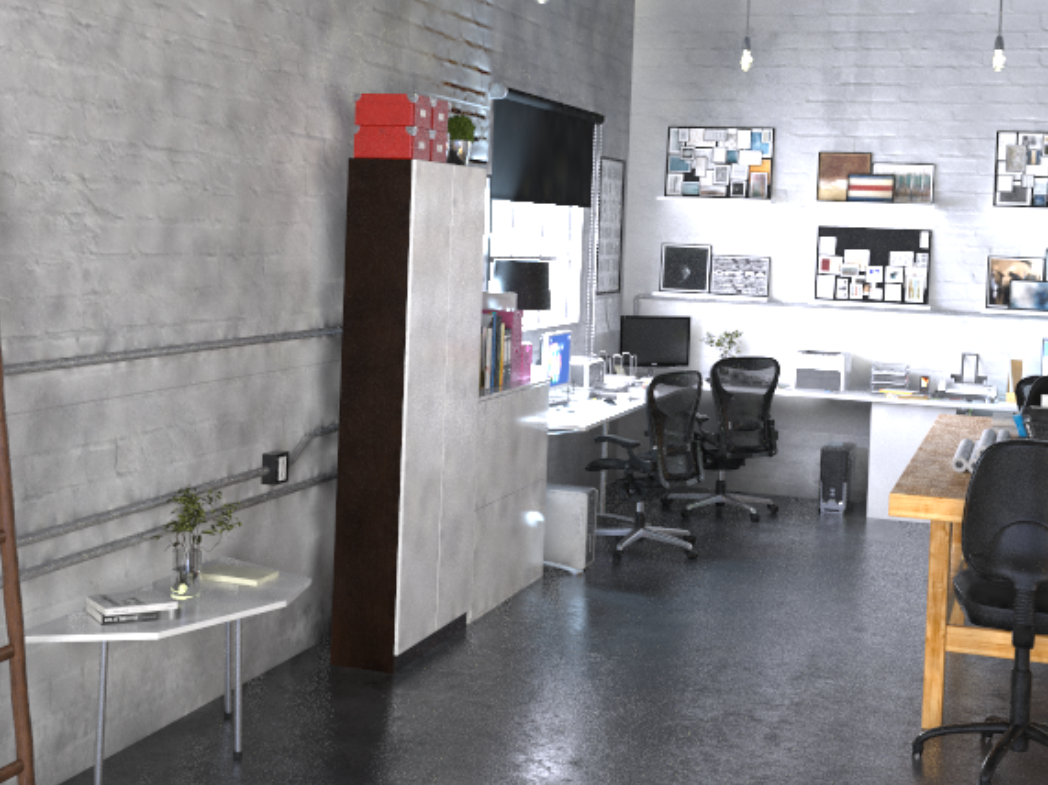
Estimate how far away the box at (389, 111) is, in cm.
657.2
